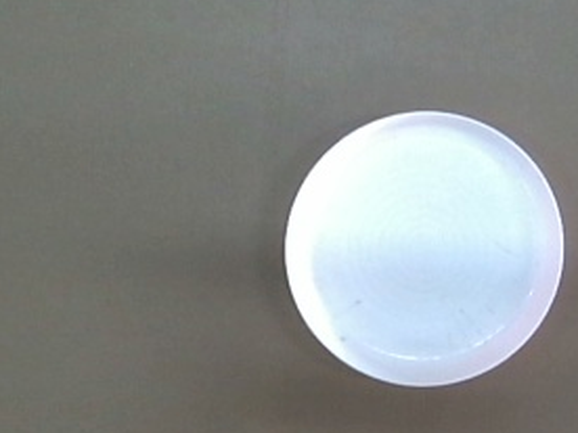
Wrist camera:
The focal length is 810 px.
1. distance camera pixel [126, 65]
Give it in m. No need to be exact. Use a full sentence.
Looking through the camera, pixel [126, 65] is about 0.56 metres away.
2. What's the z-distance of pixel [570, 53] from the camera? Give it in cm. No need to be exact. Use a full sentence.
The depth of pixel [570, 53] is 52 centimetres.
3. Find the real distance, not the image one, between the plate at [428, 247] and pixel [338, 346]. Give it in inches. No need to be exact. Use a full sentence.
Taking depth into account, the plate at [428, 247] and pixel [338, 346] are 4 inches apart.
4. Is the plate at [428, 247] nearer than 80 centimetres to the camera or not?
Yes
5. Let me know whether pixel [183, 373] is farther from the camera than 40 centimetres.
Yes
